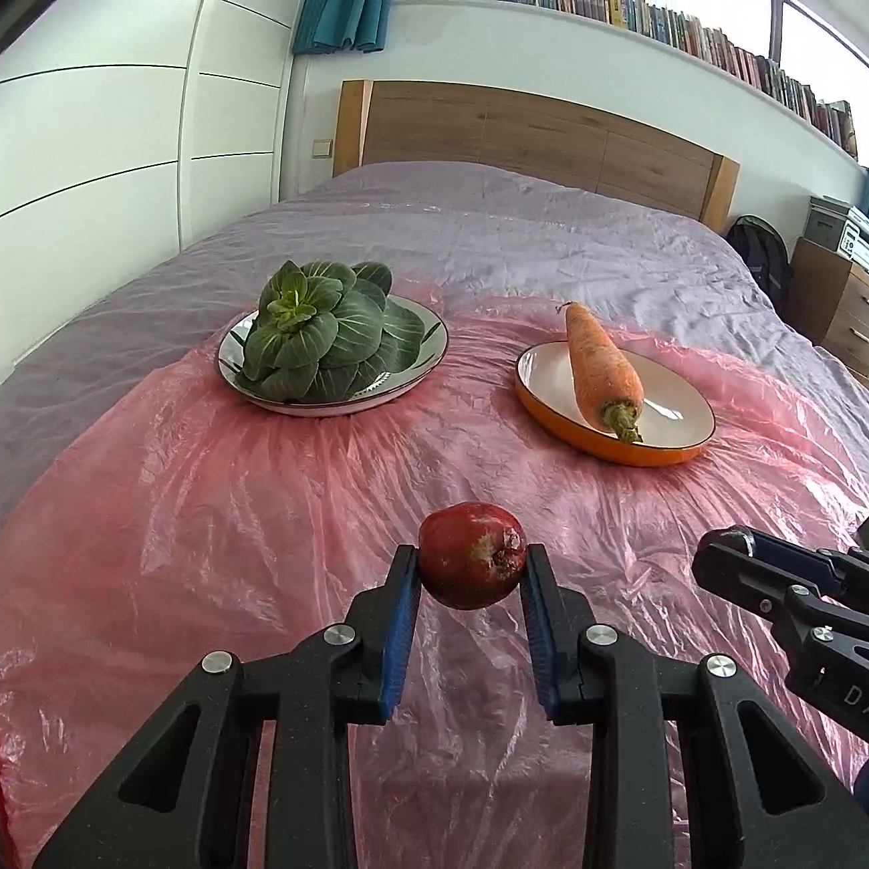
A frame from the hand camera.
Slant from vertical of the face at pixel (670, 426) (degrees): 77
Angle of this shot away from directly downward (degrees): 50
